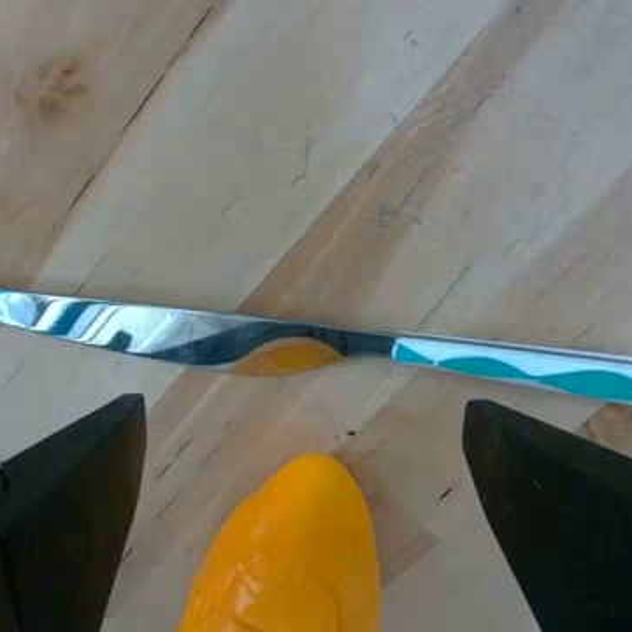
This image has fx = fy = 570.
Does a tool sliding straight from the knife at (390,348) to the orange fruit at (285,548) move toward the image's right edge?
No

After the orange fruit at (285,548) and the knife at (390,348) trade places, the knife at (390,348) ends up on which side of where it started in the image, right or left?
Left

